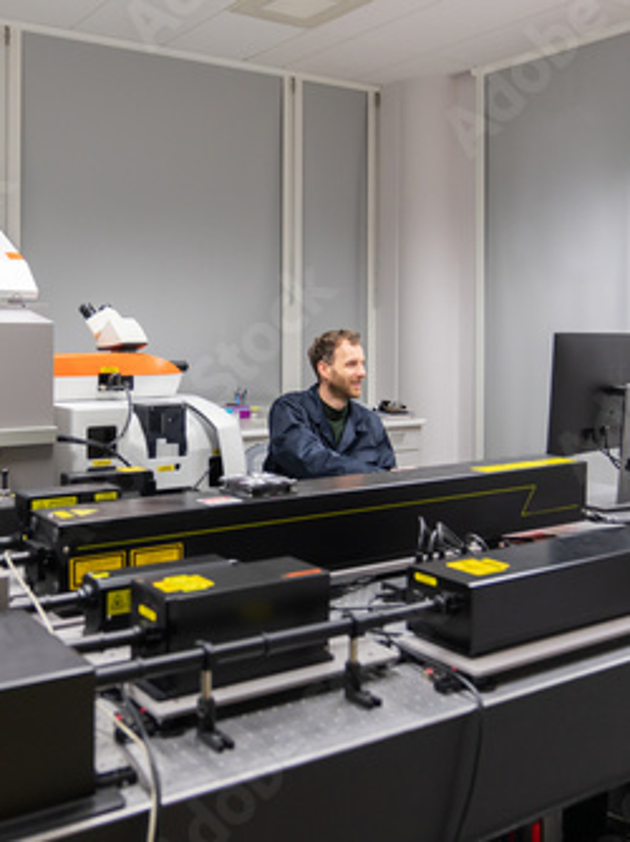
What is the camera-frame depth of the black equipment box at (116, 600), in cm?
108.5
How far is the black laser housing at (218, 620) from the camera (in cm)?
100.7
